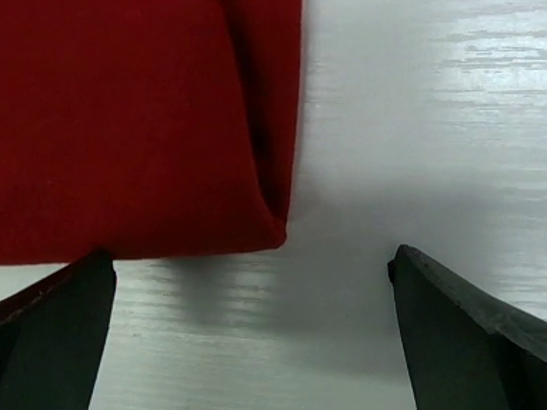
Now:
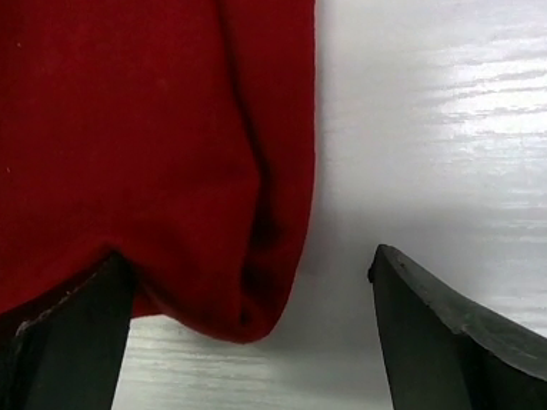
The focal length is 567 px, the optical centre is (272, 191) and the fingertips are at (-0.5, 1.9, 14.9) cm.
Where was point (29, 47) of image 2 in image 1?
out of view
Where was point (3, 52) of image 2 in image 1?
out of view
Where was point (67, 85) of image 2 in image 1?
out of view
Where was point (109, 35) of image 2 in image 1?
out of view
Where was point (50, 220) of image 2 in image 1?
[28, 126]
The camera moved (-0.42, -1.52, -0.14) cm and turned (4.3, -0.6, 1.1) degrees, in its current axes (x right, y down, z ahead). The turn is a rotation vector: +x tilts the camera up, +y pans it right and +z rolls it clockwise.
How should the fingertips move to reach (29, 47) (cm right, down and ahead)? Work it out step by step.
Match in image 1: out of view, so can't triangulate
Depth by eye ≈ 14.9 cm
Right of the camera = (x − centre x) × depth / focal length = (29 − 272) × 14.9 / 567 = -6.4 cm
Down from the camera = (y − centre y) × depth / focal length = (47 − 191) × 14.9 / 567 = -3.8 cm
Offset = (right, down, depth) − fingertips = (-6.4, -3.8, 14.9) − (-0.5, 1.9, 14.9) = (-5.9, -5.7, 0.0) cm
Would the fingertips close on that exact spot? no
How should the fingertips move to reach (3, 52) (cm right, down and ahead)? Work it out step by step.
Match in image 1: out of view, so can't triangulate
Depth by eye ≈ 14.9 cm
Right of the camera = (x − centre x) × depth / focal length = (3 − 272) × 14.9 / 567 = -7.1 cm
Down from the camera = (y − centre y) × depth / focal length = (52 − 191) × 14.9 / 567 = -3.7 cm
Offset = (right, down, depth) − fingertips = (-7.1, -3.7, 14.9) − (-0.5, 1.9, 14.9) = (-6.6, -5.6, 0.0) cm
Would the fingertips close on that exact spot? no
